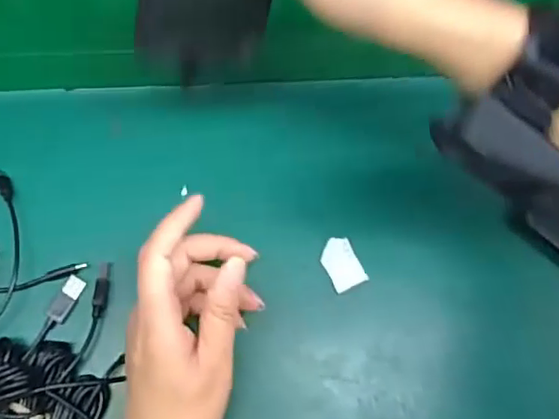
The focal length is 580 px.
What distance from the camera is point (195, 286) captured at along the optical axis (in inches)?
14.02

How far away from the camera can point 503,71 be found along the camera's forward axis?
0.894 feet

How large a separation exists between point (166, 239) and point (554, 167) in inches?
7.68

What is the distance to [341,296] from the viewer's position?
0.416 meters

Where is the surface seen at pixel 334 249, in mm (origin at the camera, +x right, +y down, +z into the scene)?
(36, 24, 426)

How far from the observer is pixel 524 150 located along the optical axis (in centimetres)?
27.3

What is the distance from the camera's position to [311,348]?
1.345 ft

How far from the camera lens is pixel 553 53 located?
10.45 inches

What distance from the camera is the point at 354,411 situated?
15.82 inches

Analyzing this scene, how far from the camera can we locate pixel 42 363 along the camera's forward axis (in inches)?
14.41

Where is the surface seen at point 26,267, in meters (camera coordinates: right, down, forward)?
(-0.198, 0.042, 0.443)

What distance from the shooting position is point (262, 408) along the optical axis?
0.401m

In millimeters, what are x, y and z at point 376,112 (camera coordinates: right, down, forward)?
(73, -80, 454)
